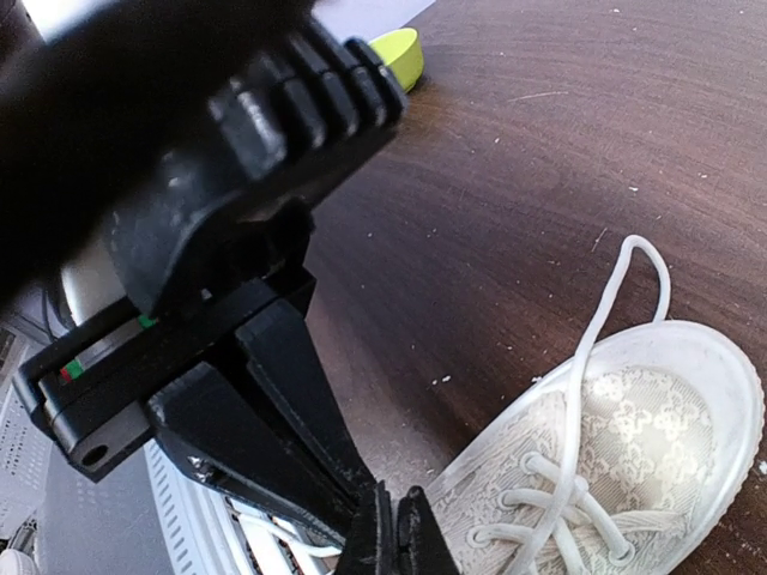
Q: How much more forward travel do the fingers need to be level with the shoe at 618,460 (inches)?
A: 0.9 in.
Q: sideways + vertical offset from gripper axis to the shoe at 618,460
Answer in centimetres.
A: 8.1 cm right and 2.0 cm down.
